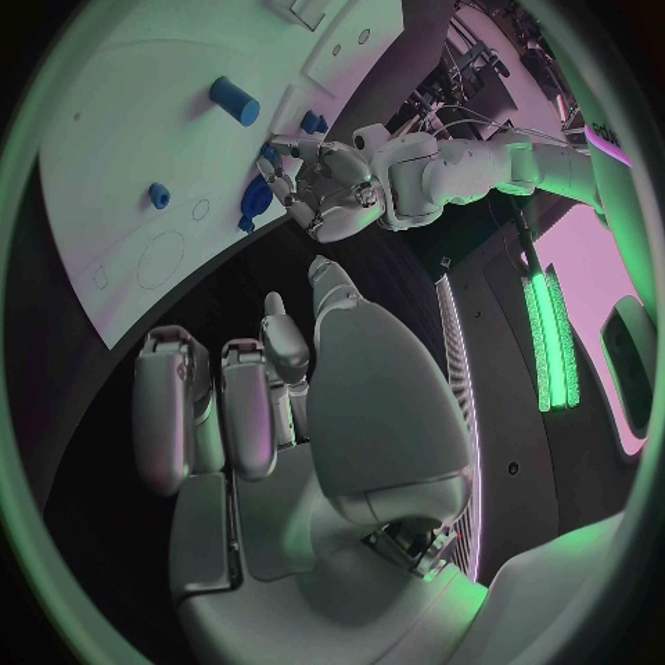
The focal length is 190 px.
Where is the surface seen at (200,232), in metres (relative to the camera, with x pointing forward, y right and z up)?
(0.188, -0.158, 0.100)

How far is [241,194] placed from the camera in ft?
0.70

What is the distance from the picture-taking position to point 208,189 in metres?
0.15

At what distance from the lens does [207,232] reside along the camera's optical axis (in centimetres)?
20.1

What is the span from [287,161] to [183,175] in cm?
18.4

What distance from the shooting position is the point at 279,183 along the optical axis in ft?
0.64

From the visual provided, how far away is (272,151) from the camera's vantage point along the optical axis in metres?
0.18

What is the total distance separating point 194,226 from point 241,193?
0.08 metres

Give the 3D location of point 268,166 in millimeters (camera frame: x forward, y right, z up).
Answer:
(187, -72, 161)

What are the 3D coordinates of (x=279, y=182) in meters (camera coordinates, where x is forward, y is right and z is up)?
(0.194, -0.058, 0.145)

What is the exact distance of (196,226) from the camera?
175 millimetres

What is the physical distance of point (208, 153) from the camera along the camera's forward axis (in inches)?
4.66

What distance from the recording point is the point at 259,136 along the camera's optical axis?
159 mm

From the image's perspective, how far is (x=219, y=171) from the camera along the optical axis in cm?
14.8

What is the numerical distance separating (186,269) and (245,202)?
110mm
